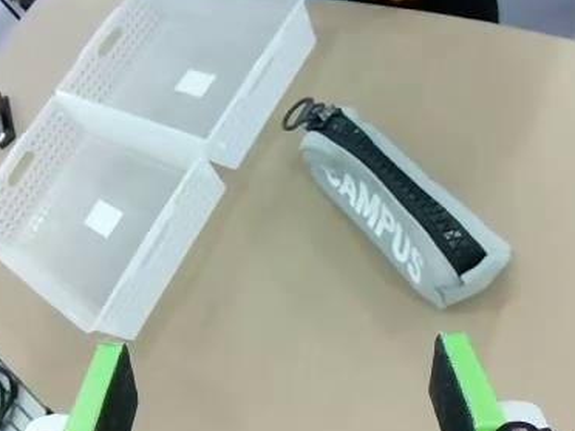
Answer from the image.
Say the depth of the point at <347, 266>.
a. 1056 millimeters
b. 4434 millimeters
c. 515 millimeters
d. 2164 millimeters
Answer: c
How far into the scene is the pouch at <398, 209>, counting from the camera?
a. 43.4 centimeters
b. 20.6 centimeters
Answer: a
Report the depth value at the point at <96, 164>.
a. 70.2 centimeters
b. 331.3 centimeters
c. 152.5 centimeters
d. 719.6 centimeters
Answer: a
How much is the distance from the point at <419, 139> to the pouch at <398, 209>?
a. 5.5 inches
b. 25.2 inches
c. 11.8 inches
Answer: a
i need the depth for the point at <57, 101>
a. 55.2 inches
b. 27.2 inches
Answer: b
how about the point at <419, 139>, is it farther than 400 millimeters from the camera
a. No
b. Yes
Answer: b
